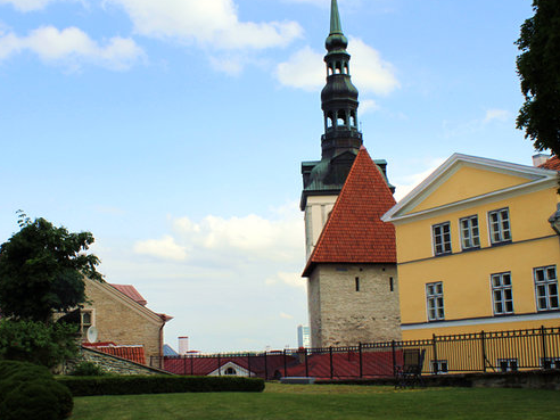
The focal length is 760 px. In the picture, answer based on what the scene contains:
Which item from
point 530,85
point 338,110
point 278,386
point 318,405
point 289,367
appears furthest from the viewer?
point 338,110

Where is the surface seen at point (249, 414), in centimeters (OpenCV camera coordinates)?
(-49, 329, 1207)

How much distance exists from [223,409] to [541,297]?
17.5 metres

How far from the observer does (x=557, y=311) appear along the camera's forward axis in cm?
2675

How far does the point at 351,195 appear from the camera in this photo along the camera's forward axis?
172 ft

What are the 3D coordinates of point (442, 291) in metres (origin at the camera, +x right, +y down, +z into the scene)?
(6.71, 3.40, 31.43)

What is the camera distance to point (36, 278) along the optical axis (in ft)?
100

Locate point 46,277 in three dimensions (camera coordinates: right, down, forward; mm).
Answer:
(-9611, 2758, 30713)

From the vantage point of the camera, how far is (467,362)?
26861 mm

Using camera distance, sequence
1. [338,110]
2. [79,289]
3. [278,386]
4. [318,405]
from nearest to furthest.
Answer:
[318,405]
[278,386]
[79,289]
[338,110]

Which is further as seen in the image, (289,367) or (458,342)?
(289,367)

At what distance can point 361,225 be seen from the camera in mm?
49987

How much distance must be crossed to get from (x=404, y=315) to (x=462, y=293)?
329cm

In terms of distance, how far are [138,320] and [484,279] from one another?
28.5 m

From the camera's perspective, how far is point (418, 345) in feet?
100

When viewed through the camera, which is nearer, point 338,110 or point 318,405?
point 318,405

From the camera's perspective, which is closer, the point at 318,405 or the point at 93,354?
the point at 318,405

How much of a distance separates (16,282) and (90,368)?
209 inches

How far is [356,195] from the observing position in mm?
52427

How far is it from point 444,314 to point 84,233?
604 inches

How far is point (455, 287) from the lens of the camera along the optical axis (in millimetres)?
30713

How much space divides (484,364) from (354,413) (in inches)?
510

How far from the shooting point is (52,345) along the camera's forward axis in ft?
89.4
